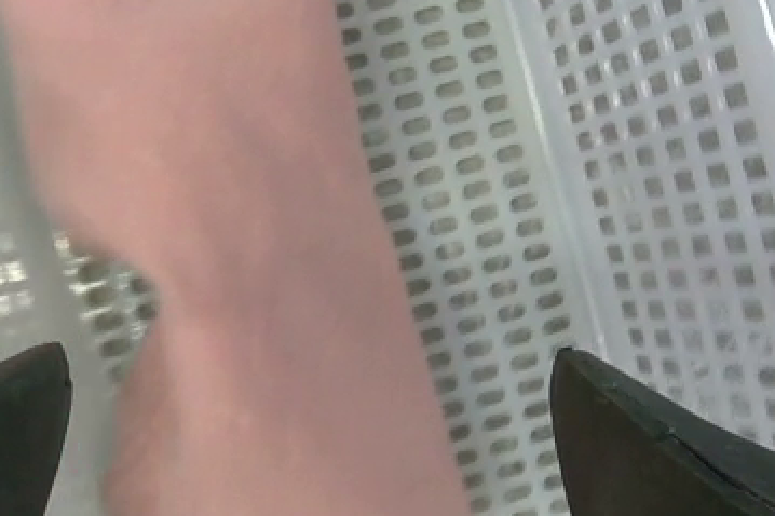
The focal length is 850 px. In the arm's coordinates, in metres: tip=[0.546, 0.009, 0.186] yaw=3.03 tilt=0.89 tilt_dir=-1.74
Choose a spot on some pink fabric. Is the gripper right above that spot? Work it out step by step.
Pink fabric: pixel (283, 491)
Spot straight below the gripper: (299, 331)
Gap right in the image ≈ -0.004 m
Gap up in the image ≈ -0.045 m
Image right, in the arm's axes = (cos(yaw), sin(yaw)) = (cos(3.03), sin(3.03)) = (-0.994, 0.111)
Image up, in the arm's axes = (-sin(yaw), cos(yaw)) = (-0.111, -0.994)
Move = gap right × image right + gap up × image up = -0.004 × (-0.994, 0.111) + (-0.045) × (-0.111, -0.994) = (0.009, 0.044) m
New position = tip + move = (0.546, 0.009) + (0.009, 0.044) = (0.555, 0.053) m
Distance to move = √(0.009² + 0.044²) = 0.045 m
Lined up (within 0.02 m)? 0.045 ≥ 0.02, so no
